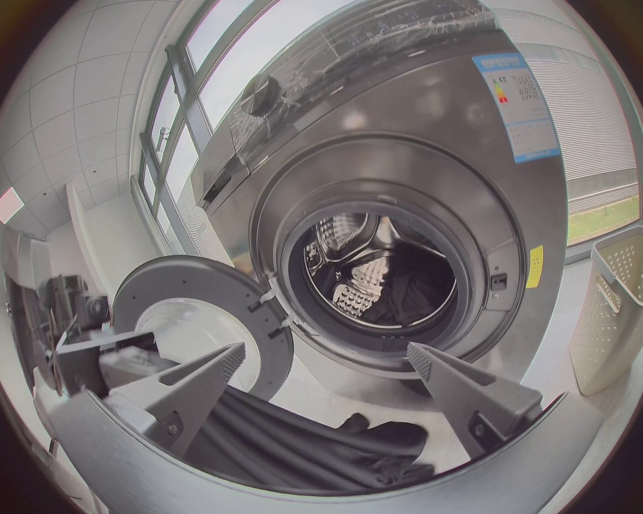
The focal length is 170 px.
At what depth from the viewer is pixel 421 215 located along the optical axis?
0.17 meters

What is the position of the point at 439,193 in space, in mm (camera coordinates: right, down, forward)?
(123, -66, 155)

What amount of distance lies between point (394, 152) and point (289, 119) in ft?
0.42

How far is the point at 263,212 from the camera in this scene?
277mm

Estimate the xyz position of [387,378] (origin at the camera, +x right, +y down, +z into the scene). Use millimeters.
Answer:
(151, 283, 338)

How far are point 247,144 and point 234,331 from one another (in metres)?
0.34

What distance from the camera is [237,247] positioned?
35.8 cm

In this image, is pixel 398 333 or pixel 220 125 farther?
pixel 398 333

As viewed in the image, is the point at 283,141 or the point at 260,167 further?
the point at 260,167

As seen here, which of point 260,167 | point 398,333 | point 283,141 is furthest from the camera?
point 398,333

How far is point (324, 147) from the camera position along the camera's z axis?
0.593 ft

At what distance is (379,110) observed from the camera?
134 millimetres

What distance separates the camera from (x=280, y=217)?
0.883 ft

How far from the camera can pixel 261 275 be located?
375 mm

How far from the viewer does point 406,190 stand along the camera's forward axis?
0.560 feet

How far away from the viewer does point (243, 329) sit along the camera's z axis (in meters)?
0.33

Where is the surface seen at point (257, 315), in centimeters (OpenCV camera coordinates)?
(-13.5, 12.2, 33.8)

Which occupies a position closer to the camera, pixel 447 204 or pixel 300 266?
pixel 447 204

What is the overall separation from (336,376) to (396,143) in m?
0.56

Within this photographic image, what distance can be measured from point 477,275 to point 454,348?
143 mm

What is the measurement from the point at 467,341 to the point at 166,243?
156.72 inches

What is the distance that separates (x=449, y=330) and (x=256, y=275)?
385 millimetres

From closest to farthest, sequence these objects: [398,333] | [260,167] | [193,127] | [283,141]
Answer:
[283,141], [260,167], [398,333], [193,127]
